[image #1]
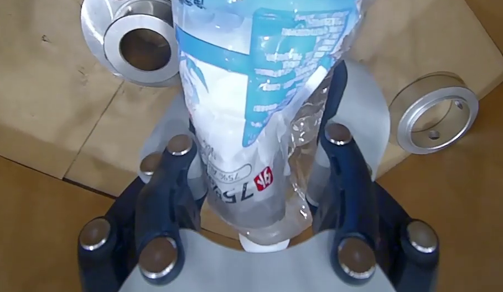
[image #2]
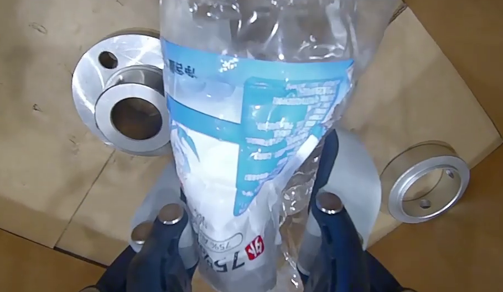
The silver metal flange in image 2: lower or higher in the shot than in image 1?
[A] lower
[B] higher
A
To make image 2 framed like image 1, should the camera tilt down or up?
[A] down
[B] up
A
